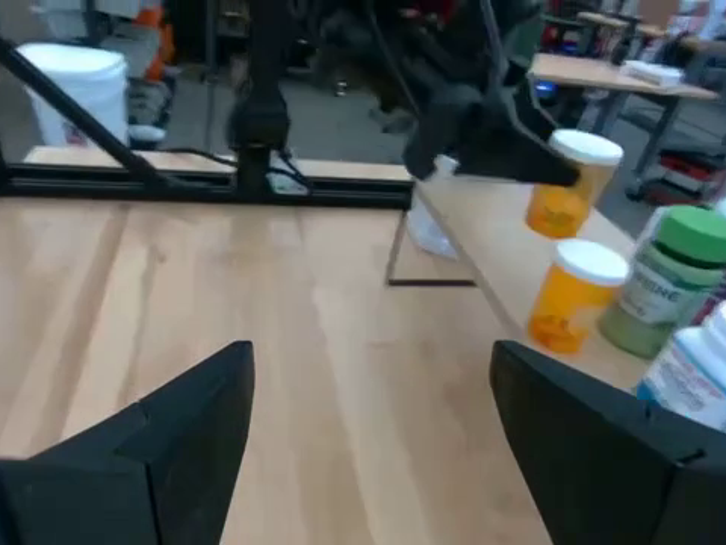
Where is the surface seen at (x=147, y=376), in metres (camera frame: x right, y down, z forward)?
(-0.200, 0.096, 0.438)

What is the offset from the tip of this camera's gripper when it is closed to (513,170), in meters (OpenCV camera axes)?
(0.099, -0.088, 0.229)

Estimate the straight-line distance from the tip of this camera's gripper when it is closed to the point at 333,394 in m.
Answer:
0.368

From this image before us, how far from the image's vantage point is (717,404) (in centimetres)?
24.5

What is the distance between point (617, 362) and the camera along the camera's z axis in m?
0.339

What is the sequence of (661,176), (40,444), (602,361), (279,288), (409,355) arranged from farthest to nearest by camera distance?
(661,176), (279,288), (409,355), (40,444), (602,361)

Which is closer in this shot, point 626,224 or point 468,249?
point 468,249

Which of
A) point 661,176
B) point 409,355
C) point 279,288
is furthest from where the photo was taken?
point 661,176

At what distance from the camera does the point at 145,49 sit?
8.709ft

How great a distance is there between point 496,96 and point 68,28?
105.89 inches

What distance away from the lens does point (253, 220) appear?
2.320ft

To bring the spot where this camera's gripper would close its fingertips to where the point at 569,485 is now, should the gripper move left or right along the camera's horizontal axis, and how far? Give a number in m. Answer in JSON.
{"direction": "right", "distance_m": 0.031}

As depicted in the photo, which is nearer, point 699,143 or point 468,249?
point 468,249

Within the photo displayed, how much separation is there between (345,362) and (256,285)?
15.7 cm

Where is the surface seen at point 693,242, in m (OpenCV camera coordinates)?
(0.196, -0.018, 0.307)

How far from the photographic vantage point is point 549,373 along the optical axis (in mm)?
89

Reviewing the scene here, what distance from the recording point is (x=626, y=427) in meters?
0.069

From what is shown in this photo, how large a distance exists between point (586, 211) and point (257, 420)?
31.2 centimetres

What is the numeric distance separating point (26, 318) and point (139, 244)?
6.76 inches

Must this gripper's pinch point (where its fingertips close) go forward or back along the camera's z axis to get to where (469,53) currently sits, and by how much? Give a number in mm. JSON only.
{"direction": "forward", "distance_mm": 228}

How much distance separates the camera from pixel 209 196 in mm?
718

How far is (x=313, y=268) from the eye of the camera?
0.631 m

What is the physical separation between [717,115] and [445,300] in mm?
4391

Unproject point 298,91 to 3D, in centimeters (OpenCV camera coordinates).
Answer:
(-59.3, -164.3, 443.3)

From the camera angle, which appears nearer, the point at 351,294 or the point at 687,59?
the point at 351,294

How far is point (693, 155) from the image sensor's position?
11.139ft

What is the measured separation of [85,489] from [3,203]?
757 mm
